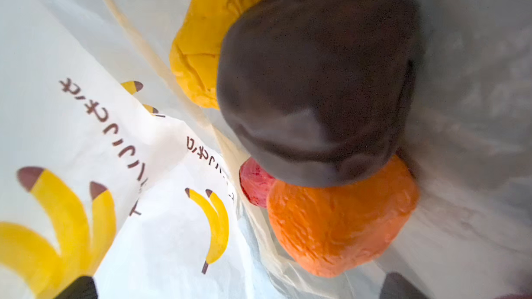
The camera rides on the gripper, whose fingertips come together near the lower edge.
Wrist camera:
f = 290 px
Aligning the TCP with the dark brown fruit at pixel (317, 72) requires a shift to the right.
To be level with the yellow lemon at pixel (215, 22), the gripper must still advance 3 in.
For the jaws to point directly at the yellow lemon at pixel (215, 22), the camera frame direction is up.
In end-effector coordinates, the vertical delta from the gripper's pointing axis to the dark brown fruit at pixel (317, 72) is 3 in up.
